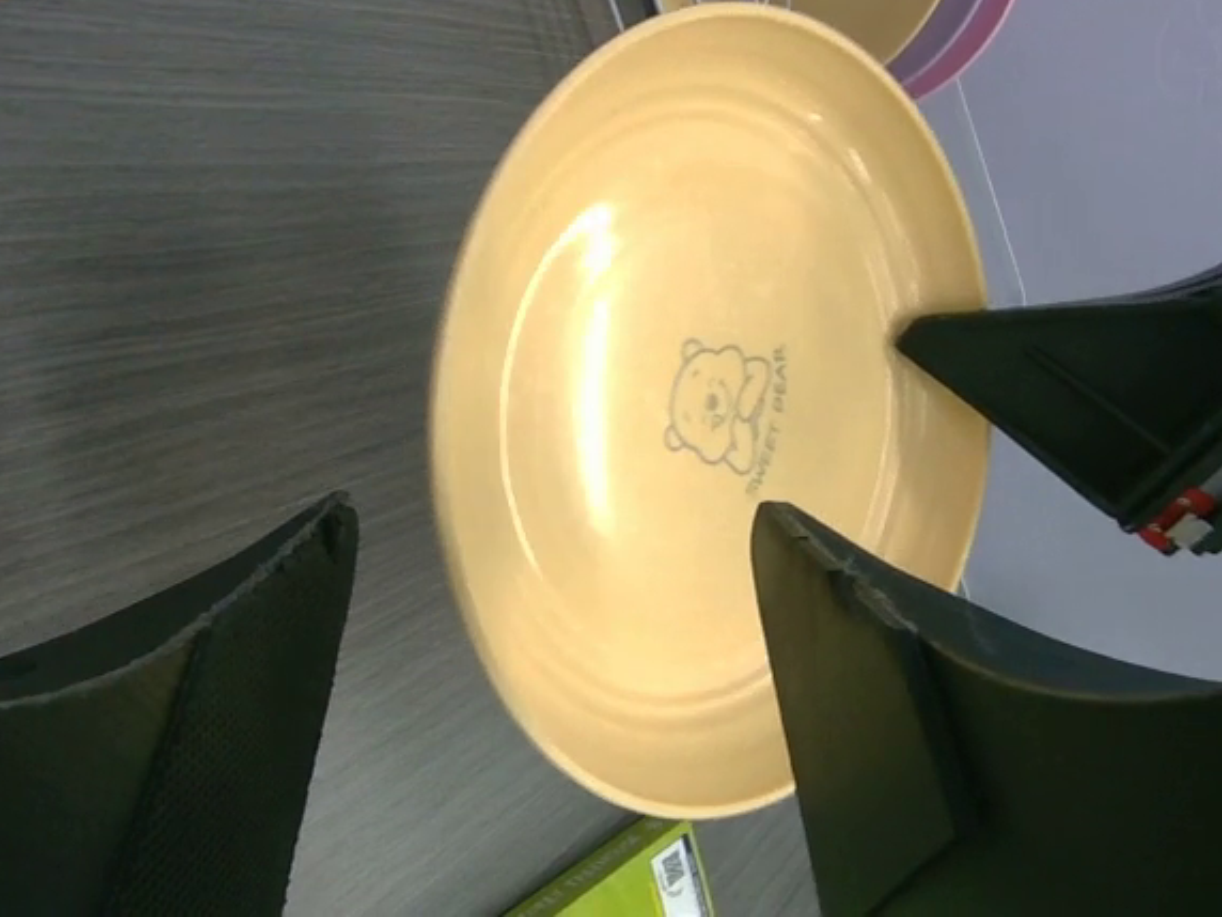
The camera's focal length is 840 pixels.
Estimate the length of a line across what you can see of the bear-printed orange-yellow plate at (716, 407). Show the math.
Actual span ≈ 17.8 cm
Edges: (696, 10), (720, 813)
Span in pixels = sqrt((720 - 696)^2 + (813 - 10)^2) = 803 px
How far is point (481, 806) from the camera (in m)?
0.34
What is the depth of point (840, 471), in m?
0.25
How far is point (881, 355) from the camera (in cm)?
26.3
